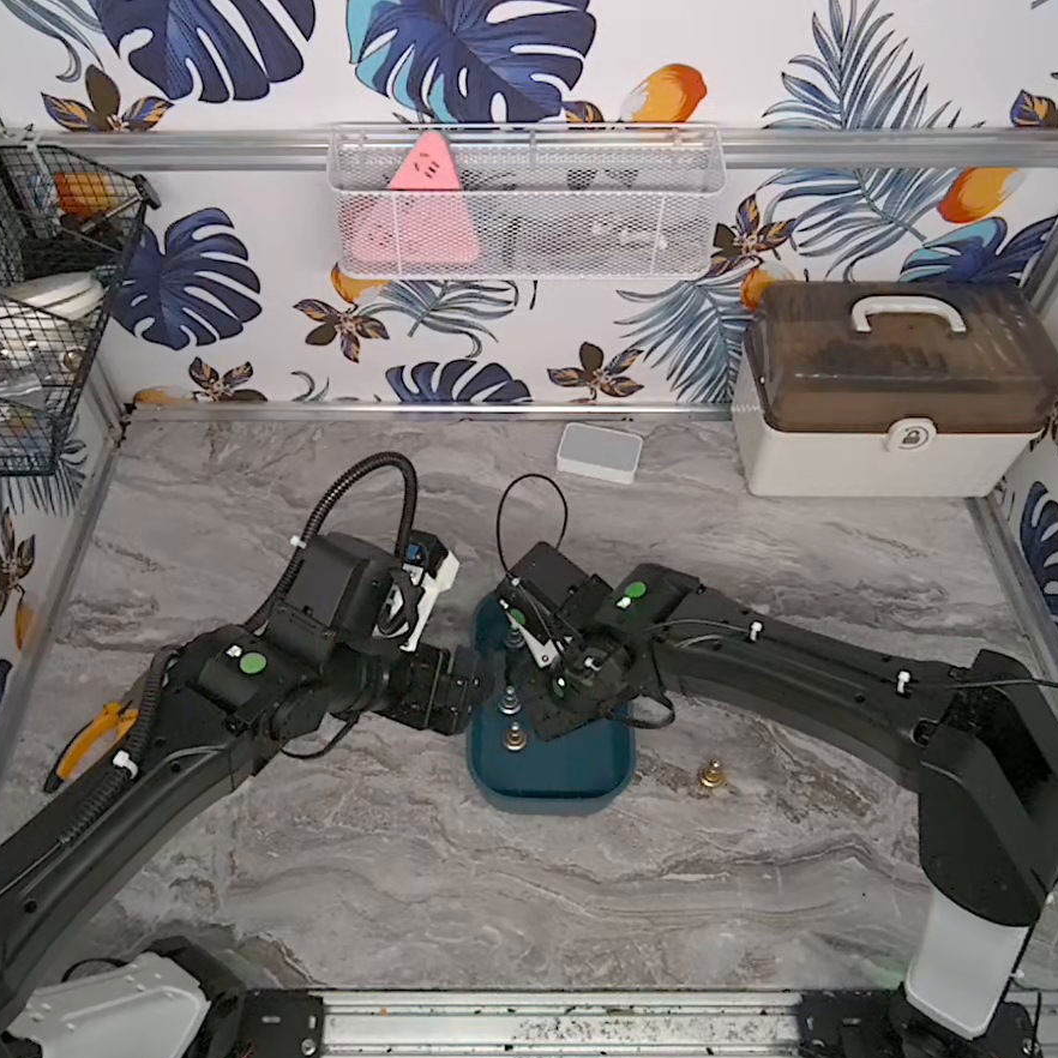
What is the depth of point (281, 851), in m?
0.87
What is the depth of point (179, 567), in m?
1.08
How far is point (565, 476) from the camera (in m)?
1.17
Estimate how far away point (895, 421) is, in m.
1.02
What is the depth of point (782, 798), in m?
0.90
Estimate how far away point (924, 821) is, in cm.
48.5
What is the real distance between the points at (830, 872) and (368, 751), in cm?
46.9
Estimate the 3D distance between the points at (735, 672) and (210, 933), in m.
0.57
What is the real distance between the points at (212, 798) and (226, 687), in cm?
6.4
